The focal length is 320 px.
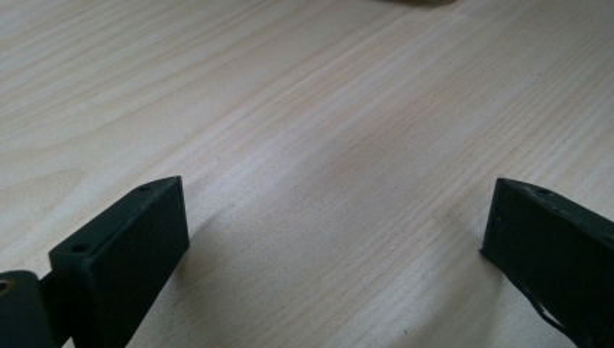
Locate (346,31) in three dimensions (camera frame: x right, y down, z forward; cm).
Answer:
(1.8, -6.4, 14.0)

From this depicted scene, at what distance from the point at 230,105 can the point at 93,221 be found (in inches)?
2.81

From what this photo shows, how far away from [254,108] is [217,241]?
5.3cm

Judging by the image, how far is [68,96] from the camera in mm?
126

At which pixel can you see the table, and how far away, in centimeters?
(304, 109), 12.1 centimeters

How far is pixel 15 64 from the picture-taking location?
0.441ft

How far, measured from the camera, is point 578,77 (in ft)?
0.41

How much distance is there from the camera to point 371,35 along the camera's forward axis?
13.8 centimetres

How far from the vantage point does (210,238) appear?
100mm

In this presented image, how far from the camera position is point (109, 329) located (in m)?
0.06

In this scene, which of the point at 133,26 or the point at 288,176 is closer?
the point at 288,176

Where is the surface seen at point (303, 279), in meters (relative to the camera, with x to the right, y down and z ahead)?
(-0.001, 0.031, 0.094)

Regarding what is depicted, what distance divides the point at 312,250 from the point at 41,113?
119 mm

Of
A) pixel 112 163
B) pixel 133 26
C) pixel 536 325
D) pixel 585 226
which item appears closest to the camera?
pixel 585 226

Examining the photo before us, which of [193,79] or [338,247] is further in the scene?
[193,79]

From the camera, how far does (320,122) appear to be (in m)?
0.12

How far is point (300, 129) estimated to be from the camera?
117 millimetres

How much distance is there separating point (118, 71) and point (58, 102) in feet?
0.08
